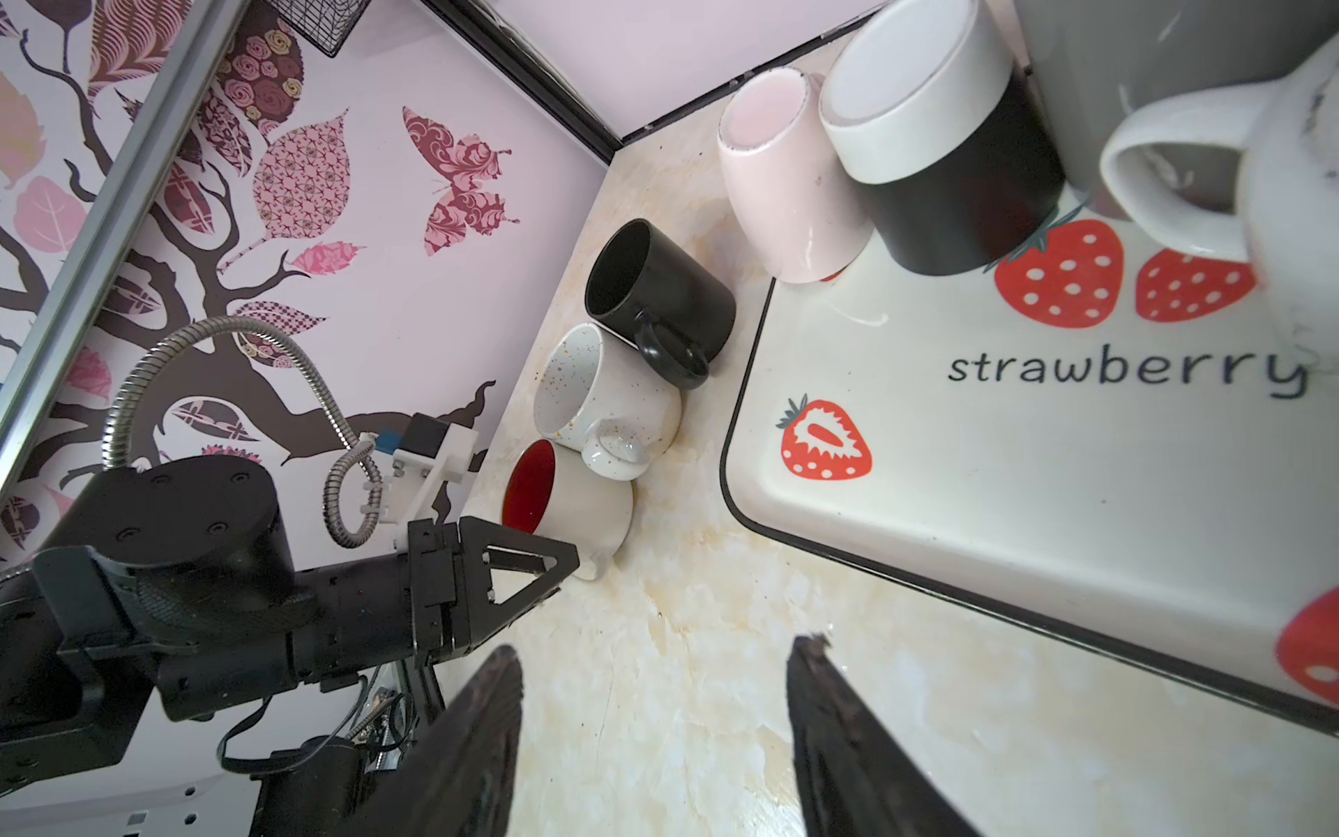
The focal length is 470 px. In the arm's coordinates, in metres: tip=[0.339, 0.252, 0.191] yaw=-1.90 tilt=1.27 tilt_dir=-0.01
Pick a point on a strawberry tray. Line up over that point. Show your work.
Strawberry tray: at (1016, 507)
Where the gripper would land: (956, 724)
Offset right in the image ≈ 0.055 m
Offset up in the image ≈ 0.068 m
Image right, in the arm's axes = (cos(yaw), sin(yaw)) = (cos(-1.90), sin(-1.90)) = (-0.323, -0.946)
Image up, in the arm's axes = (-sin(yaw), cos(yaw)) = (0.946, -0.323)
Move = offset right · image right + offset up · image up = 0.055 · (-0.323, -0.946) + 0.068 · (0.946, -0.323) = (0.047, -0.074) m
Goal = tip + move = (0.339, 0.252) + (0.047, -0.074) = (0.386, 0.178) m
Distance to move = √(0.047² + (-0.074)²) = 0.088 m
Lined up already (within 0.02 m)? 0.088 ≥ 0.02, so no
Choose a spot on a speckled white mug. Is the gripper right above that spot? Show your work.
Speckled white mug: at (601, 392)
Where the gripper would land: (956, 724)
Offset right in the image ≈ -0.128 m
Offset up in the image ≈ 0.187 m
Image right, in the arm's axes = (cos(yaw), sin(yaw)) = (cos(-1.90), sin(-1.90)) = (-0.323, -0.946)
Image up, in the arm's axes = (-sin(yaw), cos(yaw)) = (0.946, -0.323)
Move = offset right · image right + offset up · image up = -0.128 · (-0.323, -0.946) + 0.187 · (0.946, -0.323) = (0.218, 0.061) m
Goal = tip + move = (0.339, 0.252) + (0.218, 0.061) = (0.557, 0.313) m
Distance to move = √(0.218² + 0.061²) = 0.226 m
Lined up (within 0.02 m)? 0.226 ≥ 0.02, so no
